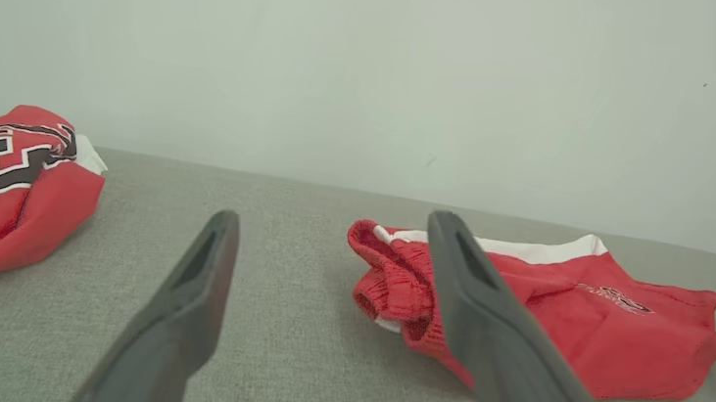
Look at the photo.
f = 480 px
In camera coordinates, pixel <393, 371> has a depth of 266 mm.
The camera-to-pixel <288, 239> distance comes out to 349 mm.
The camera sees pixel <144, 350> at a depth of 68 mm.
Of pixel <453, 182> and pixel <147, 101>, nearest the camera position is pixel <147, 101>.
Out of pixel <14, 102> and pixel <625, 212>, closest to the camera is pixel <14, 102>.
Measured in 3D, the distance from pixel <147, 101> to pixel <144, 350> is 511 mm.
